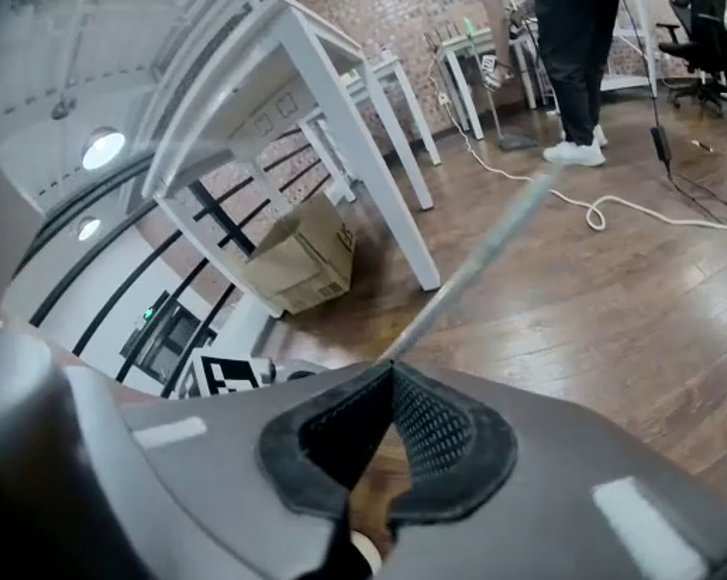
What's the depth to pixel (305,290)? Answer in mm. Answer: about 803 mm
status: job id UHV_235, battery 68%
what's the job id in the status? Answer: the job id is UHV_235.
Hey, which is nearer the camera, pixel (524,379) or pixel (416,152)? Answer: pixel (524,379)
For pixel (581,354) and the cardboard box @ (303,258), which is farther from the camera? Answer: the cardboard box @ (303,258)
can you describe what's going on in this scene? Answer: it's a tilted, wide-angle view of an indoor workspace with a brown wood floor, white tables and brick walls. a cardboard box sits under one of the tables, and a person in dark pants and white shoes stands further back near a cable on the floor. the gripper takes up the bottom of the view.
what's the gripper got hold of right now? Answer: it looks like it's holding a long, thin, greyish stick or rod.
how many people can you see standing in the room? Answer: there's one person whose legs are clearly visible, near the top of the view.
